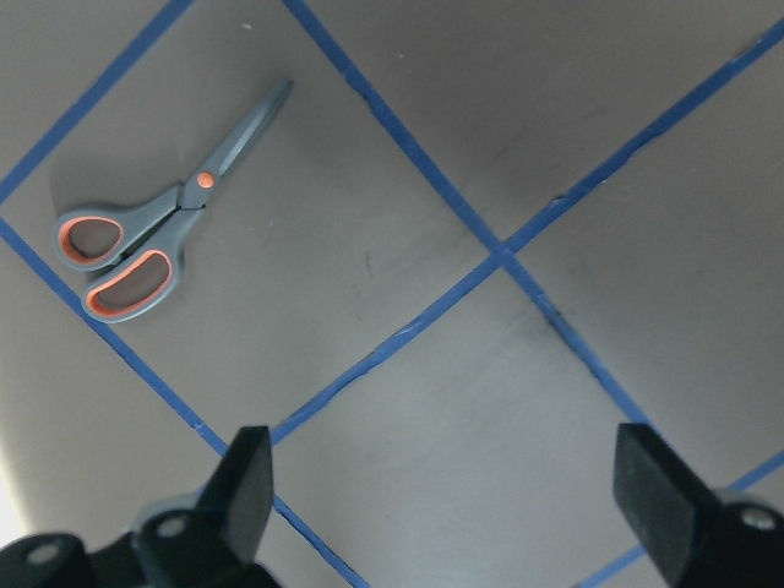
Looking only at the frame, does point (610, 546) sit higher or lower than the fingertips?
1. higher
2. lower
2. lower
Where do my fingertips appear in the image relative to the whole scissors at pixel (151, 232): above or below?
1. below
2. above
1. below
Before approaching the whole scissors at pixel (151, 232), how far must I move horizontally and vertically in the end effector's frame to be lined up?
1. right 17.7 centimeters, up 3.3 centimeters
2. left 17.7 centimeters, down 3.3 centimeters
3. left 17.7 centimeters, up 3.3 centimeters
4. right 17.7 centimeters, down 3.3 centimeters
3. left 17.7 centimeters, up 3.3 centimeters
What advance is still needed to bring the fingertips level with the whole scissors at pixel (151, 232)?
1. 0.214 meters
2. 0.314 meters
1. 0.214 meters
